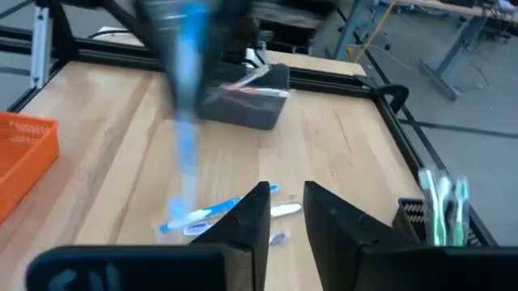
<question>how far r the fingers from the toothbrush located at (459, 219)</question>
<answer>39.8cm from the fingertips.</answer>
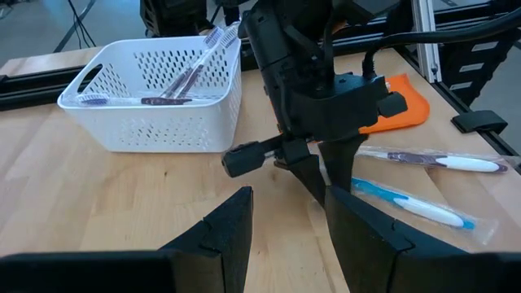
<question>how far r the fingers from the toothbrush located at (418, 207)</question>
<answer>21.0cm from the fingertips.</answer>
